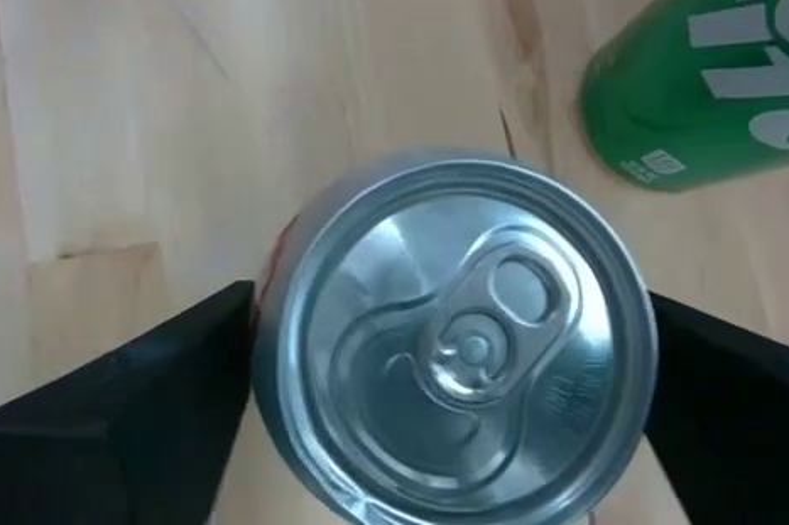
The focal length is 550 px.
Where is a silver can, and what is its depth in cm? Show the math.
Pixel: (450, 340)
Endpoints: (259, 338), (654, 338)
Apparent span = 654 − 259 = 395 px
True span ≈ 5.9 cm
Depth = focal length × true span ÷ apparent span = 550 × 5.9 ÷ 395 = 8.2 cm
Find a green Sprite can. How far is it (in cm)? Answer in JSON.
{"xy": [769, 70], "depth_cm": 12.3}
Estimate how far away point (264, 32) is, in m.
0.20
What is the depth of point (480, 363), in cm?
8.0
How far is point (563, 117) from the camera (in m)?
0.21
